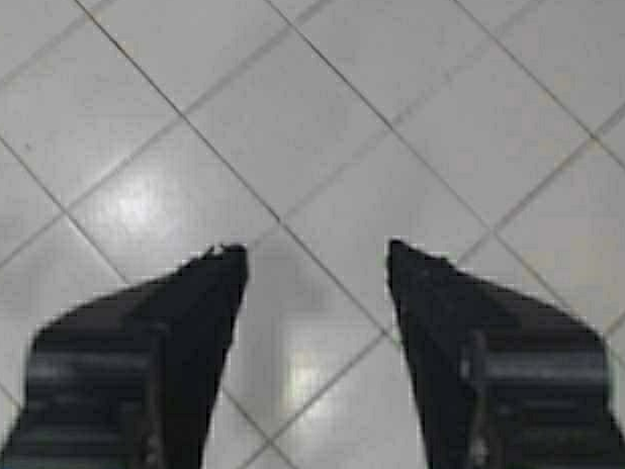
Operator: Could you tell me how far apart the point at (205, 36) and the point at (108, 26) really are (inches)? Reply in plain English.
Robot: The straight-line distance between the point at (205, 36) and the point at (108, 26) is 7.0 in.
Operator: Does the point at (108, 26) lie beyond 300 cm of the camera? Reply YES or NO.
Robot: NO
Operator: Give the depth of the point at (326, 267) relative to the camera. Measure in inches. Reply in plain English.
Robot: Measured from the camera, the point at (326, 267) is 45.5 in away.
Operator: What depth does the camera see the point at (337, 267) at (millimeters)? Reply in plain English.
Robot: The distance from the camera to the point at (337, 267) is 1156 mm.
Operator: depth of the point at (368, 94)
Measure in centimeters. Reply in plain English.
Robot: The point at (368, 94) appears at a camera distance of 119.7 cm.
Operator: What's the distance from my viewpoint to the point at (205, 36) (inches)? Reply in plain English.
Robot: From the viewpoint of this photo, the point at (205, 36) is 47.2 in away.
